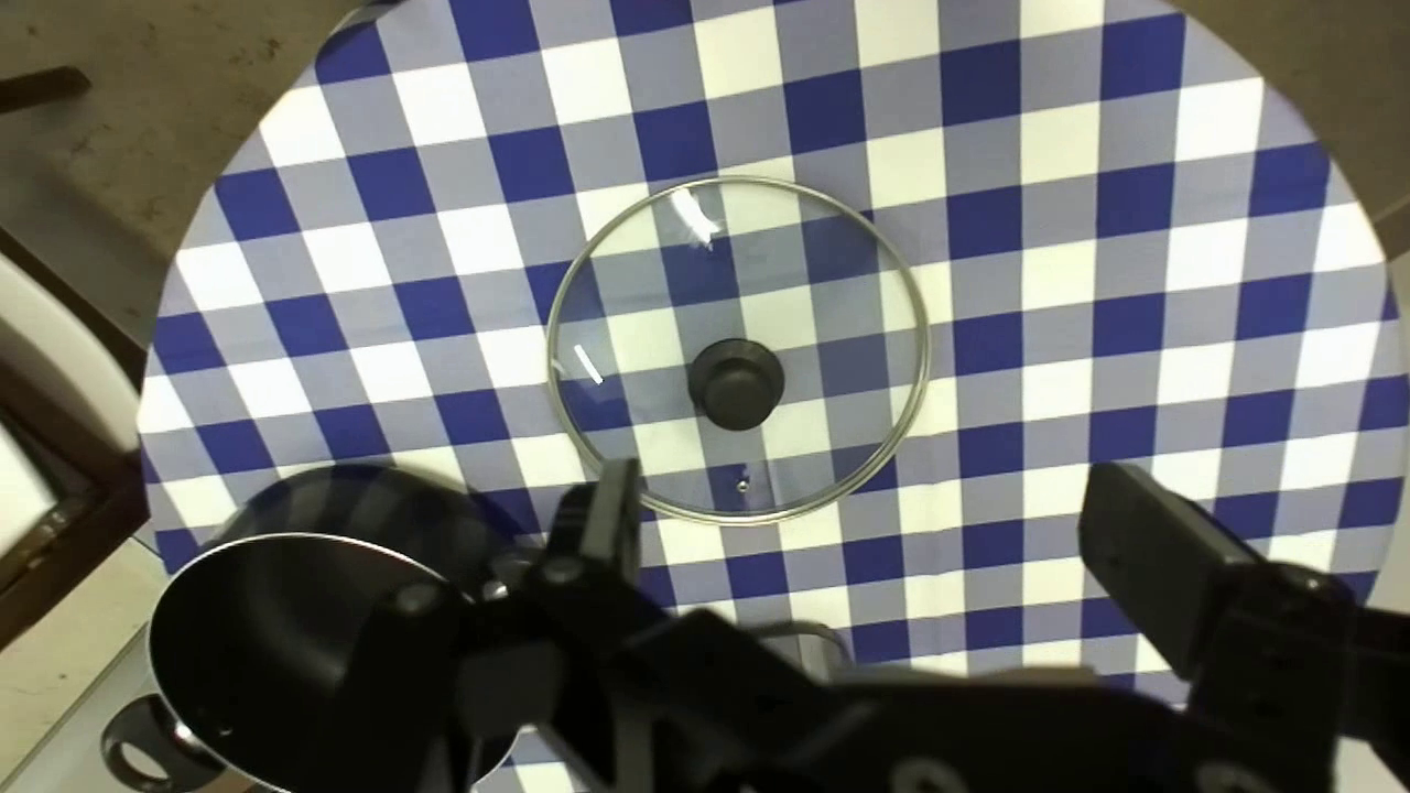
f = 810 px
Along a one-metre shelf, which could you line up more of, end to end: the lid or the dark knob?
The dark knob.
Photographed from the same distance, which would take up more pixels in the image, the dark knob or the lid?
The lid.
